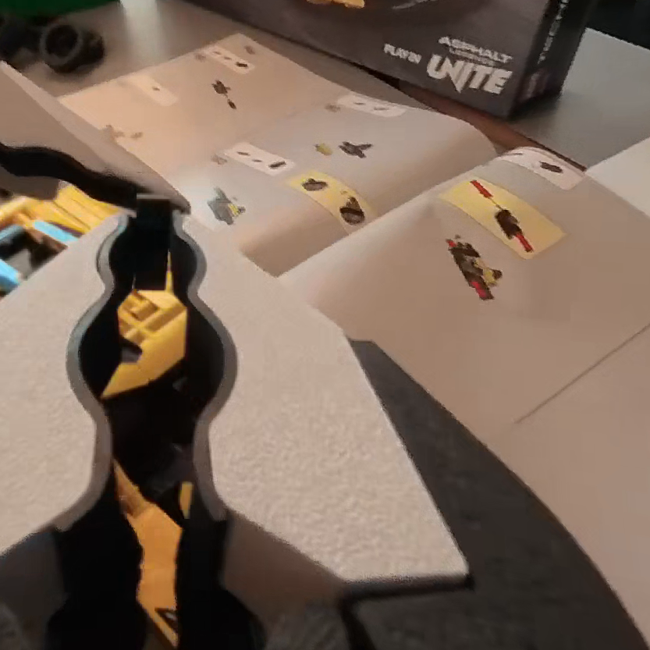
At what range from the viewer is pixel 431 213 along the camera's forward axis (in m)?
0.350

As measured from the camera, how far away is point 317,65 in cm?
50.3

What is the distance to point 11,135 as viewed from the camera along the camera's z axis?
0.143 meters

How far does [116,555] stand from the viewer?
0.190 meters

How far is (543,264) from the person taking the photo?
1.118 ft

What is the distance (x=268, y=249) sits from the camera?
1.084 ft

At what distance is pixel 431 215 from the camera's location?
0.349 meters
